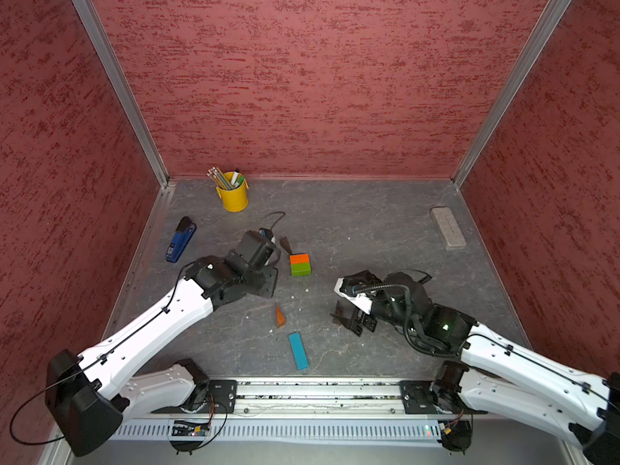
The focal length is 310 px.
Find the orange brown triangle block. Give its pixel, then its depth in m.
(281, 319), 0.851 m
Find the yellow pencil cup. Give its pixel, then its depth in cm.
(235, 199), 109.9 cm
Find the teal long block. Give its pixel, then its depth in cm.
(296, 341), 83.4 cm
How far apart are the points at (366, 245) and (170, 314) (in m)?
0.722
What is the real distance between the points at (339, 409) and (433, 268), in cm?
50.9
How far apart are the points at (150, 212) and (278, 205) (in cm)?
49.8
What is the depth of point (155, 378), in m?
0.564
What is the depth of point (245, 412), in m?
0.735
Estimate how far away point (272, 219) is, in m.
1.109
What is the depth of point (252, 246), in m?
0.570
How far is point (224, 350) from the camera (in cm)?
82.7
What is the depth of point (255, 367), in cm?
80.4
